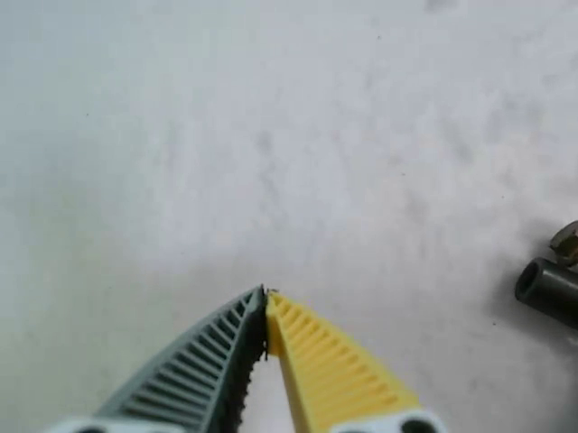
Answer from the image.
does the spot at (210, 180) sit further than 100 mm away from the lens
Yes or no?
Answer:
yes
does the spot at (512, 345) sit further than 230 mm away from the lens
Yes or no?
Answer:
no
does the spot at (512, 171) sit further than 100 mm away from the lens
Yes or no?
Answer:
yes
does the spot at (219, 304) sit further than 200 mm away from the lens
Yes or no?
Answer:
no
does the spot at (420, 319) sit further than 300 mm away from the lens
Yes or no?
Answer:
no
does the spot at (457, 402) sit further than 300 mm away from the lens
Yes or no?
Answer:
no
